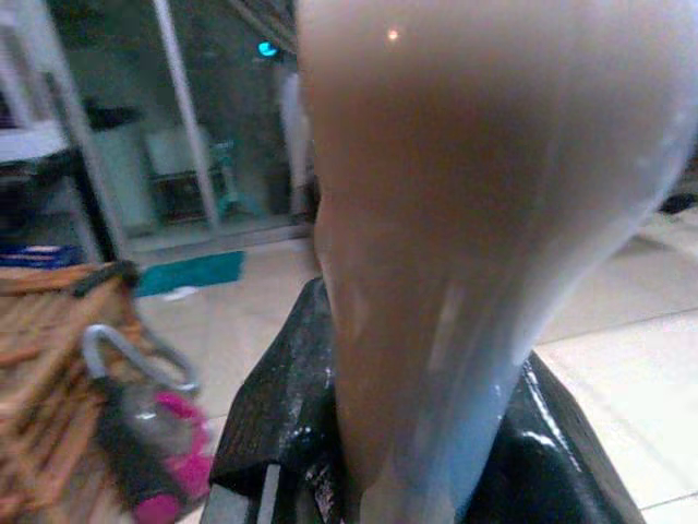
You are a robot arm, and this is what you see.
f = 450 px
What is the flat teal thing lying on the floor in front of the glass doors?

It looks like a doormat.

What's the range from the camera to the surface at (431, 318) (mm)?

58 millimetres

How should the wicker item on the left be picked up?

Grip it firmly by a solid edge or its handle rather than pulling on single woven strands, which could bend or snap.

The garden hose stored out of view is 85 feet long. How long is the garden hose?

85 feet

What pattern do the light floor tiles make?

They are large plain tiles separated by thin, straight grout lines.

